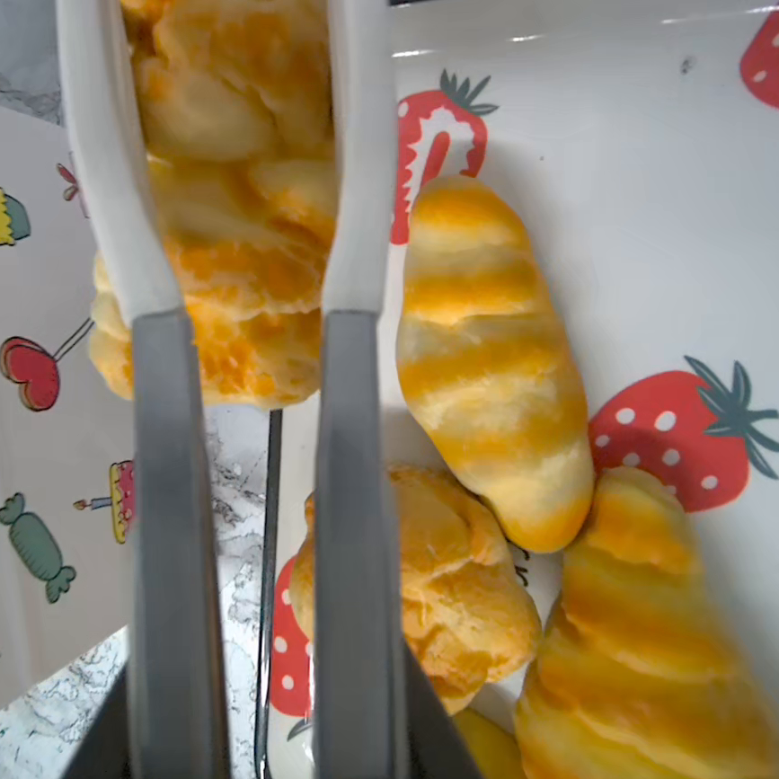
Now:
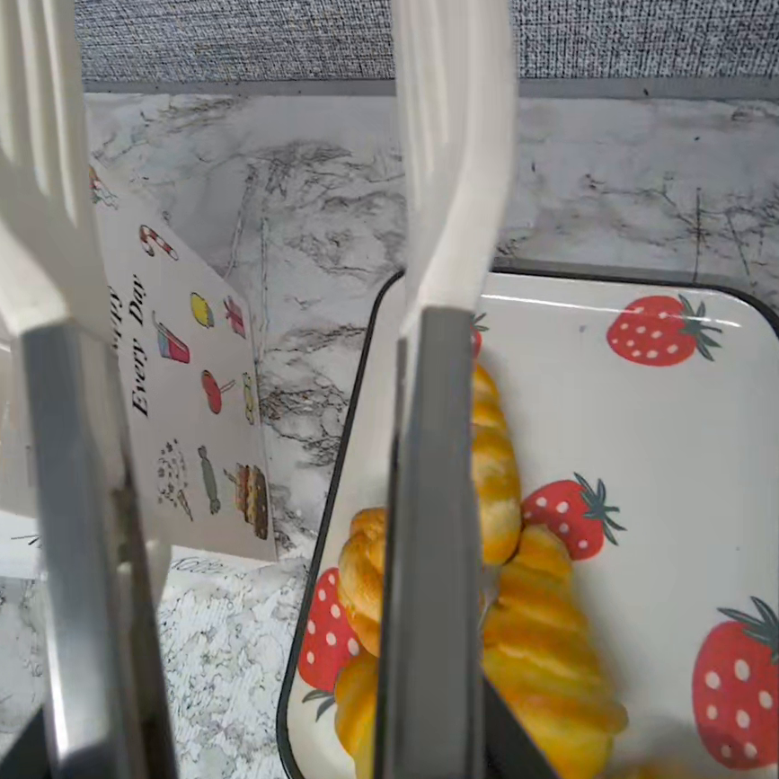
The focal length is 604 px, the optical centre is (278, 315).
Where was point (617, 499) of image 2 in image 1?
[774, 396]
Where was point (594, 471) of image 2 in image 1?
[725, 350]
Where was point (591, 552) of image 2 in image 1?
[726, 494]
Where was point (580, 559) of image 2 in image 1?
[706, 509]
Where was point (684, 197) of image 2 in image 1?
out of view
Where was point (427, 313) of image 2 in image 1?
moved
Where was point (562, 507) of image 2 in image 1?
[664, 421]
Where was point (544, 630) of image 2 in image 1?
[658, 690]
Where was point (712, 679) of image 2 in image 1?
out of view
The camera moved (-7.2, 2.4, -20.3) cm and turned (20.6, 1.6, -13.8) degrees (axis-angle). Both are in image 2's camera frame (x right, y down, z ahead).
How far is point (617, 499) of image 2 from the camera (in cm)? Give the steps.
Same point in image 1: (774, 396)
Lens distortion: small, but non-square pixels can throw off triangulation
Depth by eye ≈ 38.1 cm
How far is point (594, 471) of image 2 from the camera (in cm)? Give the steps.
Same point in image 1: (725, 350)
Lens distortion: small, but non-square pixels can throw off triangulation
Depth by eye ≈ 39.1 cm
